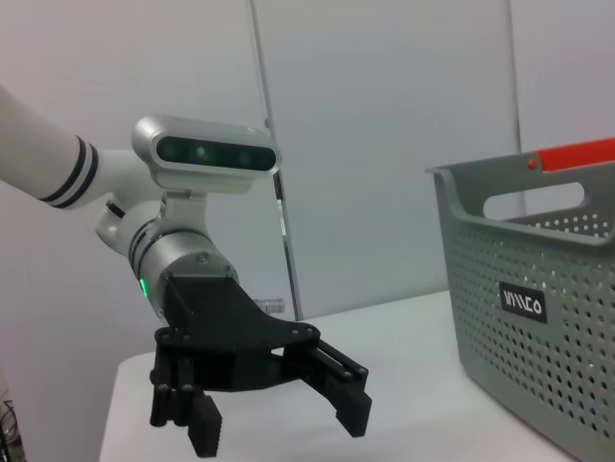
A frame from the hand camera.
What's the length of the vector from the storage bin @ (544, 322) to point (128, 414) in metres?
As the crow flies, the storage bin @ (544, 322) to point (128, 414) is 0.415 m.
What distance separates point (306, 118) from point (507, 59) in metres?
The straight-line distance between point (306, 118) and point (507, 59) is 0.305 m.
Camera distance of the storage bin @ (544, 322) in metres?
The storage bin @ (544, 322) has a depth from the camera of 0.412 m.
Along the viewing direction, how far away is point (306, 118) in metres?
The distance from the camera to point (306, 118) is 0.818 m.
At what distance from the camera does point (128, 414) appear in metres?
The depth at point (128, 414) is 0.613 m.
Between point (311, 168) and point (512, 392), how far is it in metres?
A straight line from point (512, 392) to point (311, 168) would be 0.442 m long.
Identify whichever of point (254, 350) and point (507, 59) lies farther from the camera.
Of point (254, 350) and point (507, 59), the one sitting further away is point (507, 59).
